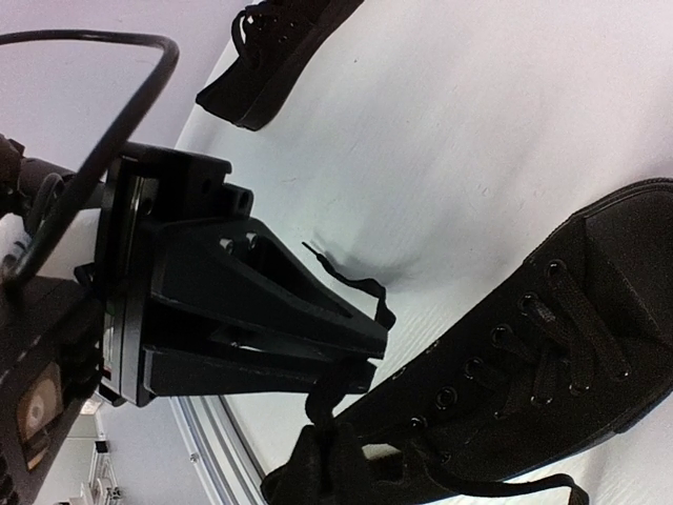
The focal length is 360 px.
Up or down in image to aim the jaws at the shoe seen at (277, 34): Up.
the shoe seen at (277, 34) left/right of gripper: Left.
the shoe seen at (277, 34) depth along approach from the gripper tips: 11.6in.
